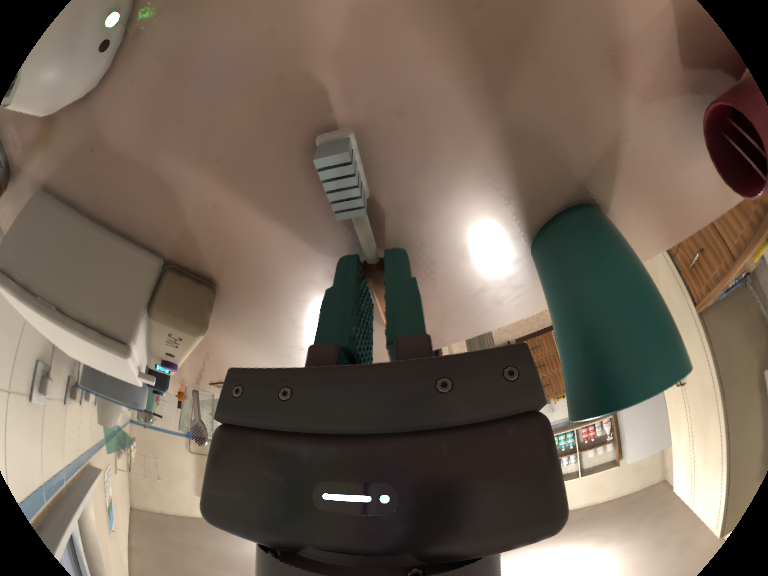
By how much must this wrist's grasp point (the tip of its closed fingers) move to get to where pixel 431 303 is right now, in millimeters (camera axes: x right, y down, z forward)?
(38, 15, 56)

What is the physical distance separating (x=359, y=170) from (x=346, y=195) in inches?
0.45

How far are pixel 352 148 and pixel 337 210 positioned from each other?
0.021 m

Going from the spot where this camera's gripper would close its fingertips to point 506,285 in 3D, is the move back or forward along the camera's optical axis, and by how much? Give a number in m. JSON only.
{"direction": "forward", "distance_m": 0.040}

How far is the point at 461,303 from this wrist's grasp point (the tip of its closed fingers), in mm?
87

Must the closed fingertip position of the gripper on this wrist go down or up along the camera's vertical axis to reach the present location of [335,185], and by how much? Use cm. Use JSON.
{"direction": "up", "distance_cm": 2.6}

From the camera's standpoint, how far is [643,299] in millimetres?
68

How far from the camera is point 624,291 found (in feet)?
0.243

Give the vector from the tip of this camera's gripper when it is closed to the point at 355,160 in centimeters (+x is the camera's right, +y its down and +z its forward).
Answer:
(-0.6, -3.6, -5.8)

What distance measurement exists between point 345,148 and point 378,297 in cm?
9.0

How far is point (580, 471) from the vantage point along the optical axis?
1860 mm

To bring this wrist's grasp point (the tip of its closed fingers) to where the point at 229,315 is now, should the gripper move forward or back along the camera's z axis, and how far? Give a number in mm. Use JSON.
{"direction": "forward", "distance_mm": 58}

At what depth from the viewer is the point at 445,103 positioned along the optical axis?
69mm

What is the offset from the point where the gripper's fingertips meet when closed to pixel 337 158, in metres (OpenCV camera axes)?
(-0.010, -0.031, -0.069)

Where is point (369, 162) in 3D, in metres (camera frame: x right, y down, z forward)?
(-0.006, -0.048, 0.090)

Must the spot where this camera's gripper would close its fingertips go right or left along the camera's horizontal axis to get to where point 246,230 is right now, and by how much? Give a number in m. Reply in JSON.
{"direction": "left", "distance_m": 0.066}

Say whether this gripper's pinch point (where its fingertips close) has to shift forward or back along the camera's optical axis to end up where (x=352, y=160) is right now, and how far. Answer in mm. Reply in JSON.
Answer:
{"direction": "back", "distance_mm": 65}

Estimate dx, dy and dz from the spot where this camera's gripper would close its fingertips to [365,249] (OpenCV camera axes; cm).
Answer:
(-0.5, -1.3, -2.0)

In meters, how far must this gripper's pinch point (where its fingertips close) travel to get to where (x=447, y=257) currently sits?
0.042

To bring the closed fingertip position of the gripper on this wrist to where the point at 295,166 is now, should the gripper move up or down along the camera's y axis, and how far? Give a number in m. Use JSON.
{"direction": "up", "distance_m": 0.043}
